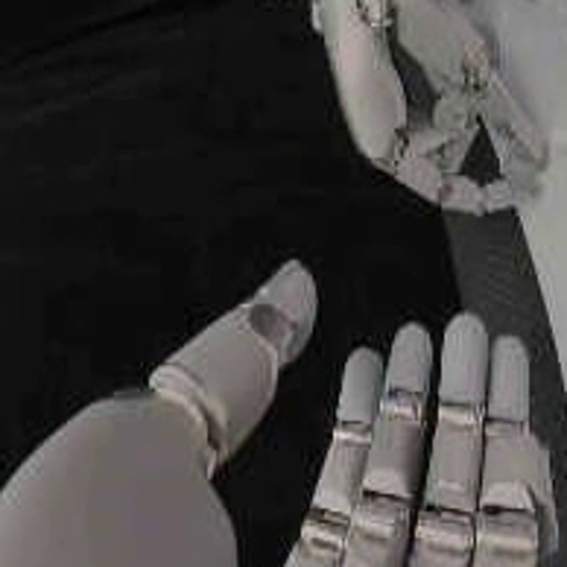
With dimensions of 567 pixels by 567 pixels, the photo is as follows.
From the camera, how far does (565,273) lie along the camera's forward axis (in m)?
0.23

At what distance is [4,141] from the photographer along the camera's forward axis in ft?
3.90

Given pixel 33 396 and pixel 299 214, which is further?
pixel 299 214

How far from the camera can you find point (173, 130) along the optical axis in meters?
1.08

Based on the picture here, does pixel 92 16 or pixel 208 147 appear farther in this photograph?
pixel 92 16

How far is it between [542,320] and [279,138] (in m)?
0.85

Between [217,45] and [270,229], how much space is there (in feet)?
2.50

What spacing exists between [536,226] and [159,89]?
3.909ft

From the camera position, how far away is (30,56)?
1522 mm

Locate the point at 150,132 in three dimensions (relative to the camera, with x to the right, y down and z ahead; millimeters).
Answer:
(-363, -357, 1091)

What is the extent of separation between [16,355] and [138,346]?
299mm

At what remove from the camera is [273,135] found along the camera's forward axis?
40.92 inches

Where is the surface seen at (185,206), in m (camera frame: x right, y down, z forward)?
(-0.224, -0.151, 0.926)

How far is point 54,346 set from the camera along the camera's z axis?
746 millimetres

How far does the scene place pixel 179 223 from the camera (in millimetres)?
897

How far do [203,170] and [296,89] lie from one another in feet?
1.22

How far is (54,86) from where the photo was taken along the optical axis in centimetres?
133.4

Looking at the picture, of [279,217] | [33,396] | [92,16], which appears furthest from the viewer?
[92,16]

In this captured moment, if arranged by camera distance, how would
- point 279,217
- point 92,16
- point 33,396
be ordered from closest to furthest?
point 33,396
point 279,217
point 92,16

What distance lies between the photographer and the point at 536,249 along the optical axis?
27.0cm

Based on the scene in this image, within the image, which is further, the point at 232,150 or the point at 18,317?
the point at 232,150

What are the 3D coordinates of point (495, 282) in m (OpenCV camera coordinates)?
(0.189, -0.010, 0.337)

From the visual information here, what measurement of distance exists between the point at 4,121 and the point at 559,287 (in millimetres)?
1666
